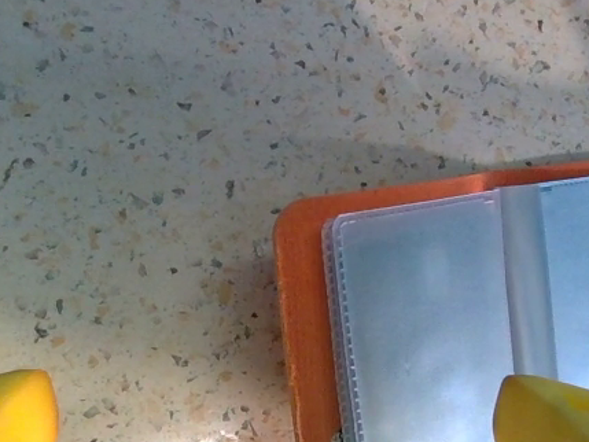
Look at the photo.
The range from the camera to the card holder @ <486, 332> is 5.1 inches.
From the lens, pixel <533, 438> is about 3.3 inches away.
Out of pixel <375, 328> and pixel <19, 400>, the one further from the camera is pixel <375, 328>.
The camera sees pixel <394, 328> at a depth of 4.5 inches.
In camera coordinates, pixel <201, 83> has a depth of 4.8 inches.
Subtracting the depth of pixel <359, 256> from that of pixel <393, 25> gives 1.2 inches.
The 3D distance between pixel <359, 256> and the card holder @ <486, 332> comes to 1.7 inches.
